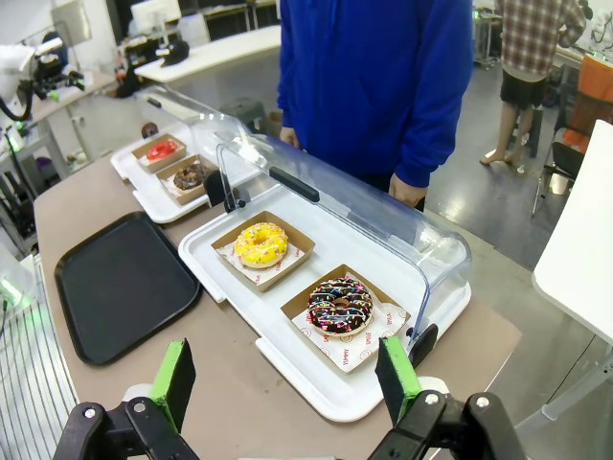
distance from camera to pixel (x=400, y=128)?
67.5 centimetres
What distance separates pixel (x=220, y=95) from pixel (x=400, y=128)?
199.5 centimetres
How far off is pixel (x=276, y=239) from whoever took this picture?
58.5 centimetres
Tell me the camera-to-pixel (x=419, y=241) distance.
37.7 centimetres
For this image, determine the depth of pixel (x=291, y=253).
60.0 centimetres
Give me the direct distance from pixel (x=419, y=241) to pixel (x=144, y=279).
49.1 centimetres
